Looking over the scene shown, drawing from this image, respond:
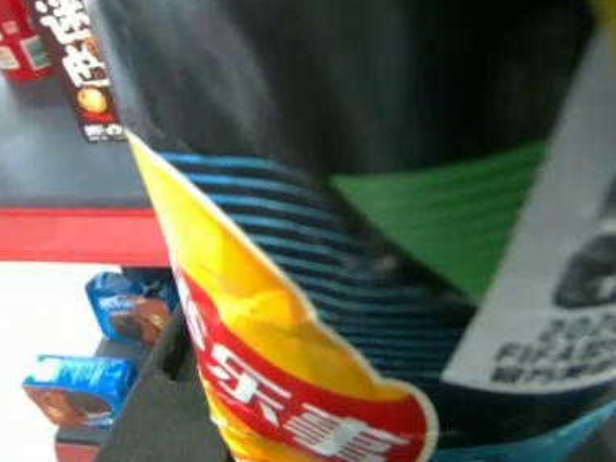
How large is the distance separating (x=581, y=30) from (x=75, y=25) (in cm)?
38.9

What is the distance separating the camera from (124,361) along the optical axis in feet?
2.049

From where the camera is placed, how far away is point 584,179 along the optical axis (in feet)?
0.118

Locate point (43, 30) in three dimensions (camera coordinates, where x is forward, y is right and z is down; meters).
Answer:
(0.365, -0.178, -0.135)

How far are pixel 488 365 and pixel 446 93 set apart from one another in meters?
0.026

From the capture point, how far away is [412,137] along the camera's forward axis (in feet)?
0.115

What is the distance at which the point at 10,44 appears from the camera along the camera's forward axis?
480mm

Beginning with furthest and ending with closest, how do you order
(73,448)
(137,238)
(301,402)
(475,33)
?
(73,448) → (137,238) → (301,402) → (475,33)

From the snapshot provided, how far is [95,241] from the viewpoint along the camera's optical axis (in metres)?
0.365

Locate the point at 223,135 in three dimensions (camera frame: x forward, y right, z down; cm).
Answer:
(3.9, -0.6, -0.7)

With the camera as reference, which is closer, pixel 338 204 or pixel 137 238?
pixel 338 204

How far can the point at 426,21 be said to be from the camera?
0.101 feet

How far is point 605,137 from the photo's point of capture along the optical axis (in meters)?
0.034

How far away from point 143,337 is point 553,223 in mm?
730

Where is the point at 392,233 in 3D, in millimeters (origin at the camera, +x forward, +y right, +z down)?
(40, 6, 0)

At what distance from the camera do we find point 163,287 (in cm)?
66.5

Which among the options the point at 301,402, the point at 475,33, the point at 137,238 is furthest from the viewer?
the point at 137,238

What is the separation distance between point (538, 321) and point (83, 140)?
0.428 meters

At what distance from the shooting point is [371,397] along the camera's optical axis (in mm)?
52

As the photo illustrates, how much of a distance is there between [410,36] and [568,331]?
2.8 centimetres

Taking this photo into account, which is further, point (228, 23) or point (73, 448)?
point (73, 448)

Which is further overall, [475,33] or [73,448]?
[73,448]
